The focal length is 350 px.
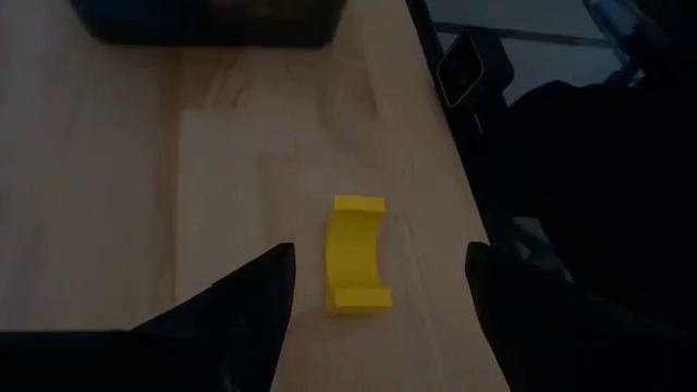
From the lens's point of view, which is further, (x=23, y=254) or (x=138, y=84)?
(x=138, y=84)

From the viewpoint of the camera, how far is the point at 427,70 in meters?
0.301

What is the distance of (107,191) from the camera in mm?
199

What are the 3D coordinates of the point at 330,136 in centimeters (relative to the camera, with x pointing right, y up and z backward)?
(-1.4, 4.4, -25.0)

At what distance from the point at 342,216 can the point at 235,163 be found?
80mm

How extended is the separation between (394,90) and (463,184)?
0.304 feet

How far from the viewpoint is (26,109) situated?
0.208m

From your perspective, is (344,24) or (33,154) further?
(344,24)

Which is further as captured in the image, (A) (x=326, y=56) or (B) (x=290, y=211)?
(A) (x=326, y=56)

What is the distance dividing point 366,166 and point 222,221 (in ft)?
0.333

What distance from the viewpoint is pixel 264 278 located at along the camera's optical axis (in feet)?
0.258

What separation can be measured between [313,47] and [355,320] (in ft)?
0.680

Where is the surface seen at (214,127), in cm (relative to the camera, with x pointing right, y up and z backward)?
(-9.0, 4.7, -23.1)

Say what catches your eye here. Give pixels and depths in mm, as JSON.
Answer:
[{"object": "yellow arch-shaped block", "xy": [357, 254], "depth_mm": 202}]

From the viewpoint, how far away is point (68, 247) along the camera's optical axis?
0.183m

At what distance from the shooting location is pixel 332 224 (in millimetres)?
201

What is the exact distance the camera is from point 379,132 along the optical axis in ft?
0.857

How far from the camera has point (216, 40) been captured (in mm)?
253
